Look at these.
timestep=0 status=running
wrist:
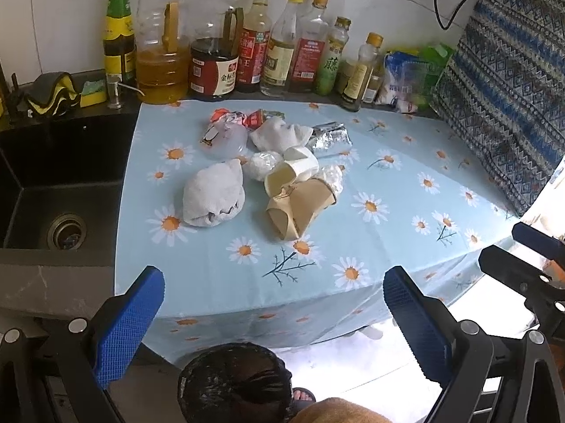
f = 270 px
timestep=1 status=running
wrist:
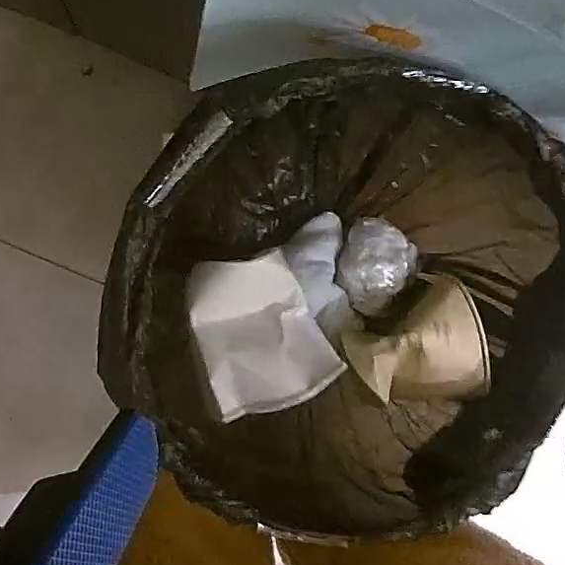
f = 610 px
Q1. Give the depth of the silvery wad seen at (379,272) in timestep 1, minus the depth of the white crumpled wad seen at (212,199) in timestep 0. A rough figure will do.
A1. 5 centimeters

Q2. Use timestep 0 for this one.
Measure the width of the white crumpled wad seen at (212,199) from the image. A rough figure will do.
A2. 8 centimeters

